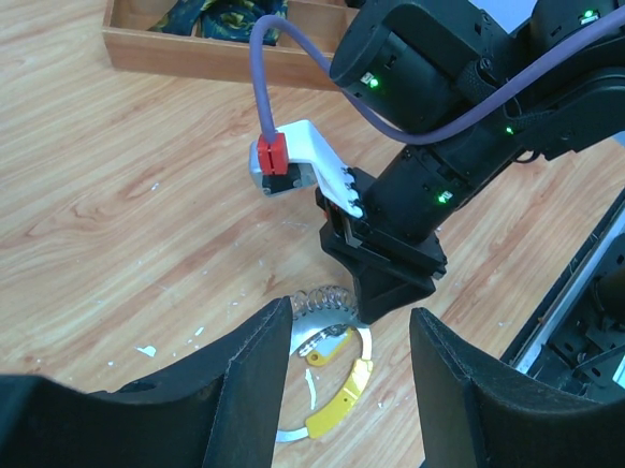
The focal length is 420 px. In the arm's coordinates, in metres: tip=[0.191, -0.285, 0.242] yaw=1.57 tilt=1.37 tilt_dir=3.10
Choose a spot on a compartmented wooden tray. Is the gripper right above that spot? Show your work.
Compartmented wooden tray: pixel (136, 48)
Where the gripper would land: (291, 410)
Error right in the image: about -0.196 m
Error up in the image: about 0.335 m
Image right, in the arm's axes = (cos(yaw), sin(yaw)) = (cos(1.57), sin(1.57)) = (0.001, 1.000)
Image up, in the arm's axes = (-sin(yaw), cos(yaw)) = (-1.000, 0.001)
Move = error right * image right + error up * image up = -0.196 * (0.001, 1.000) + 0.335 * (-1.000, 0.001) = (-0.335, -0.196) m
Target = tip + move = (0.191, -0.285) + (-0.335, -0.196) = (-0.144, -0.481) m
Length of the move = sqrt((-0.335)^2 + (-0.196)^2) = 0.388 m
Lined up (within 0.02 m)? 0.388 >= 0.02, so no
